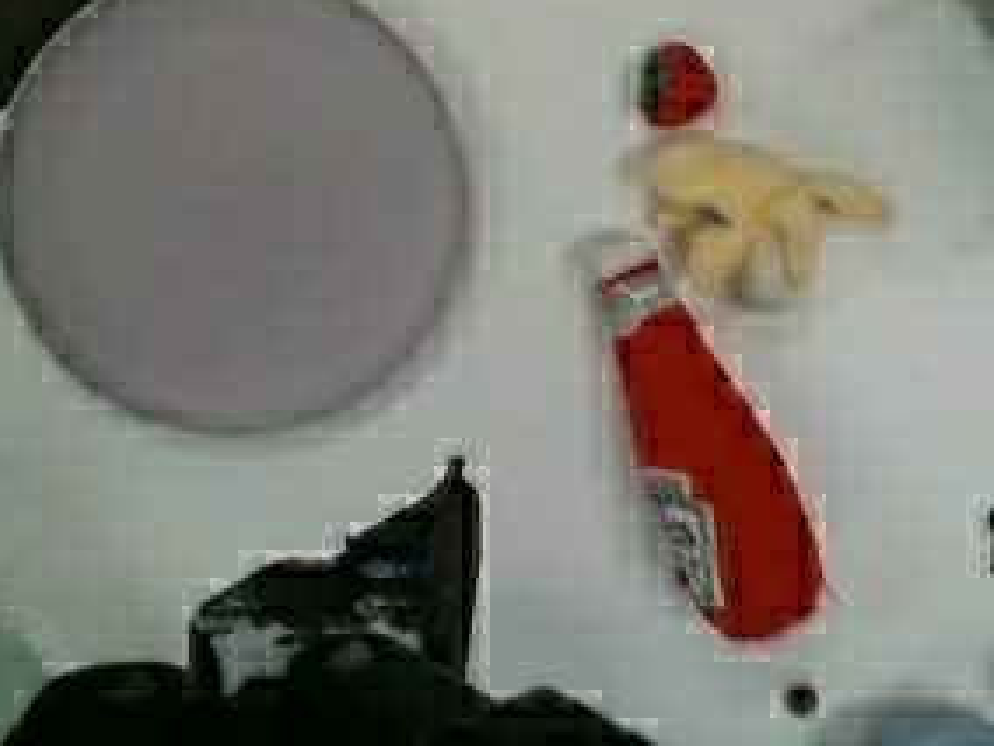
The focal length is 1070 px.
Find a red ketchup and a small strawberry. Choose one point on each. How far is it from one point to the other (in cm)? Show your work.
Red ketchup: pixel (722, 499), depth ≈ 53.3 cm
Small strawberry: pixel (677, 89), depth ≈ 55.0 cm
Offset across the image ≈ 20.7 cm
Depth offset = 55.0 - 53.3 = 1.7 cm
Distance = √(offset across the image² + depth offset²) = √(20.7² + 1.7²) = 20.8 cm
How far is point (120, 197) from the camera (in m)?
0.522
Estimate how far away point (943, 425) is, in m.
0.569
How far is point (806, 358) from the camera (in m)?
0.567
